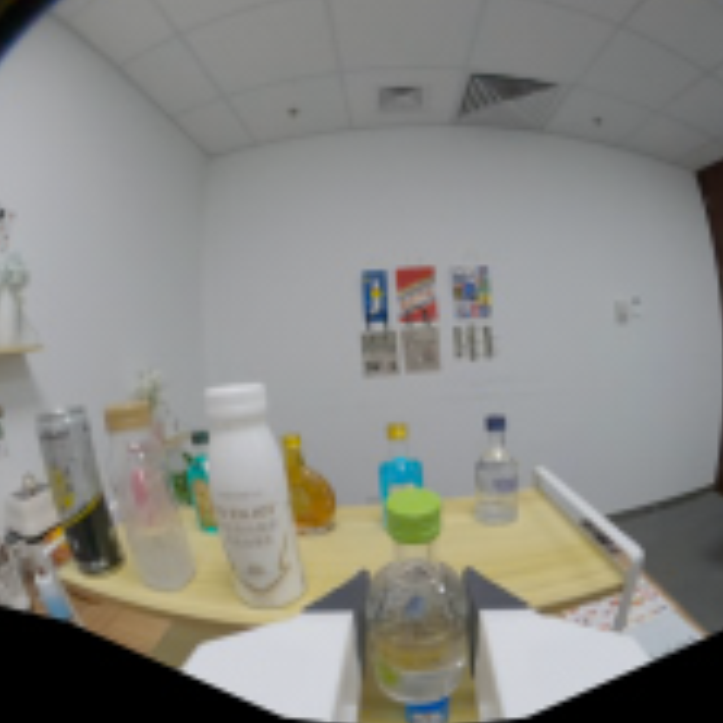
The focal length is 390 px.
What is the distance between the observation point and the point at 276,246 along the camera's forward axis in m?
2.06

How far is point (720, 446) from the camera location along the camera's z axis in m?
1.83

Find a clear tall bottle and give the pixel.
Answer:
[145, 511]

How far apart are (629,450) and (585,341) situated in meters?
0.79

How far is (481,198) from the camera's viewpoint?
6.435ft

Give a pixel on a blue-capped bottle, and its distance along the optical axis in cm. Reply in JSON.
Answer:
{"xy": [398, 472], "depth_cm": 30.7}

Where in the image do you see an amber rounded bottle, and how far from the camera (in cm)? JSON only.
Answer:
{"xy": [307, 489], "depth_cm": 31.8}

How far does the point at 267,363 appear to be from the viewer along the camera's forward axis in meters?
2.08

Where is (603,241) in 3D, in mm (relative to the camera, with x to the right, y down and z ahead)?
(1447, -773, 1909)

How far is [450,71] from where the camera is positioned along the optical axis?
56.12 inches

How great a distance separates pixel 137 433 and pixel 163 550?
0.09 m

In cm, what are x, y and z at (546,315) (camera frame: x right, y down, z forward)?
(102.8, -27.3, 195.1)

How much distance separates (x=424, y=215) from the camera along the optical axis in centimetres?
198.9

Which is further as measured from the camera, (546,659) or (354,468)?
(354,468)

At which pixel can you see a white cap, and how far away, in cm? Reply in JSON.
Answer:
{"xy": [237, 402], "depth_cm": 21.2}

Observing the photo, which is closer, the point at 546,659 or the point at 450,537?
the point at 546,659

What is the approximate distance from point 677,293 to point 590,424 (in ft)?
3.76

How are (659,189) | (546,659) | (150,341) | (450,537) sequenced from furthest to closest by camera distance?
(659,189) → (150,341) → (450,537) → (546,659)

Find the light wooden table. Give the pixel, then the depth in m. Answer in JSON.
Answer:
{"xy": [537, 555], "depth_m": 0.236}

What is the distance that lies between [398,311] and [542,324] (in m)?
0.81

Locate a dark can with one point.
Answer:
(76, 489)

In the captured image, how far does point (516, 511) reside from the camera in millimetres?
298

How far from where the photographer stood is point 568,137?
1901 mm
